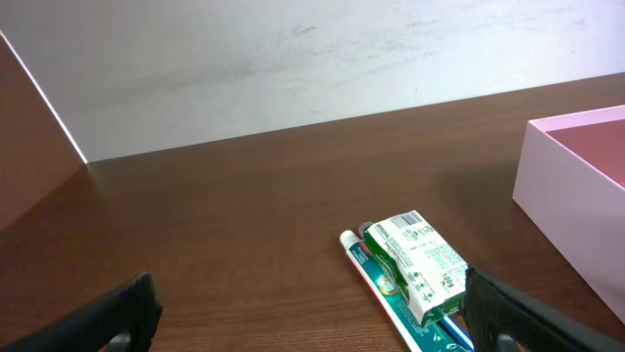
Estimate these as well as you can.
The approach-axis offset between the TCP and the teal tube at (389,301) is 11.5 cm.
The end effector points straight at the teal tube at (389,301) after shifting 6.2 cm to the right and 13.1 cm down.
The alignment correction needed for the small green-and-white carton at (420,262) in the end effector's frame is 8.3 cm to the right and 9.4 cm down.
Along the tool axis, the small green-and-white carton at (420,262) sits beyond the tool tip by 11.9 cm.
